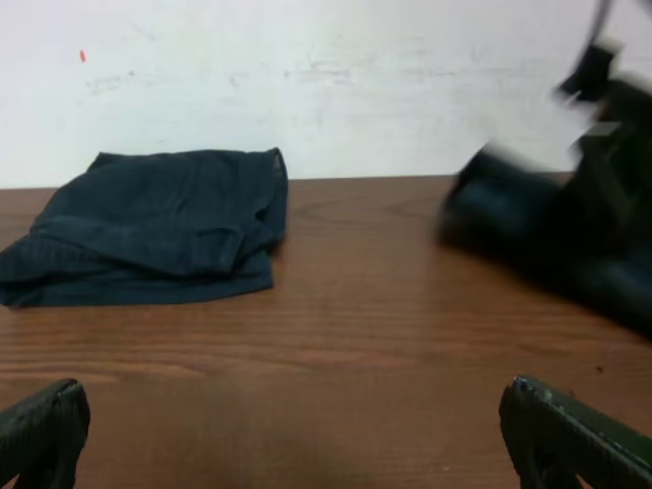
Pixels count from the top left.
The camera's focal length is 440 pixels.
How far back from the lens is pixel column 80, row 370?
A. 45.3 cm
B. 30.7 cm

B

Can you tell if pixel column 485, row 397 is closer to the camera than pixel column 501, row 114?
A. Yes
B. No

A

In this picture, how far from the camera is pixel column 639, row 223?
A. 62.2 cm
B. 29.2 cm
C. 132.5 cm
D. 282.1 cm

B

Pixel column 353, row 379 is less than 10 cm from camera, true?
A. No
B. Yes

A

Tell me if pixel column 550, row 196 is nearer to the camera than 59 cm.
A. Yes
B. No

A

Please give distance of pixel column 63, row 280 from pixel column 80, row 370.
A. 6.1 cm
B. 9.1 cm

B

